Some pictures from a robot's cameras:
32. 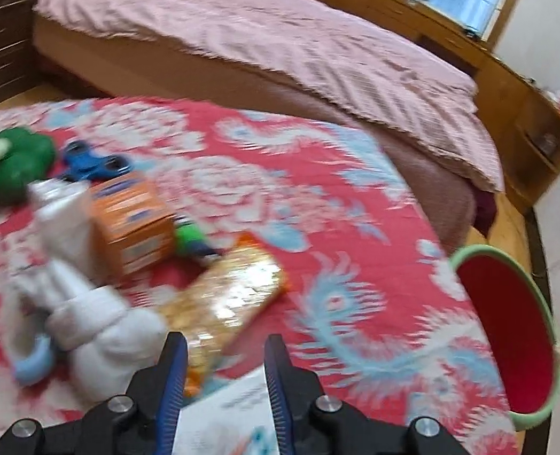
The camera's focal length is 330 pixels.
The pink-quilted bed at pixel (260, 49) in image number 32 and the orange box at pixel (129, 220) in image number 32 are thirty-one inches apart.
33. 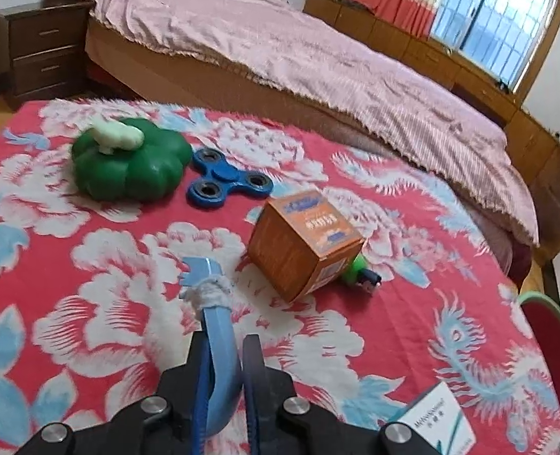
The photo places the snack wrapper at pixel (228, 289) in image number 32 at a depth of seven inches.
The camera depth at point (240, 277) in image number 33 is eight inches.
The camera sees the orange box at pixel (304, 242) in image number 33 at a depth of seven inches.
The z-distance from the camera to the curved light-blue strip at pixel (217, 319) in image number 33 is four inches.
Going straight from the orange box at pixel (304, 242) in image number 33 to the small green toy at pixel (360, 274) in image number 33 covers two inches.
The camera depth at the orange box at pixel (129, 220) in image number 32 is seven inches.
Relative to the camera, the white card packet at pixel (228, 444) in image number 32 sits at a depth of five inches.
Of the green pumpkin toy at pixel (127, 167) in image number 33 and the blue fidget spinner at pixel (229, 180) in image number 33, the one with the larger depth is the blue fidget spinner.
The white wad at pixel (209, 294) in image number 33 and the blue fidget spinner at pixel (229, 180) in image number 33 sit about six inches from each other.
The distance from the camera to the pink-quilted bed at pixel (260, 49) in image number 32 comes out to thirty-one inches.
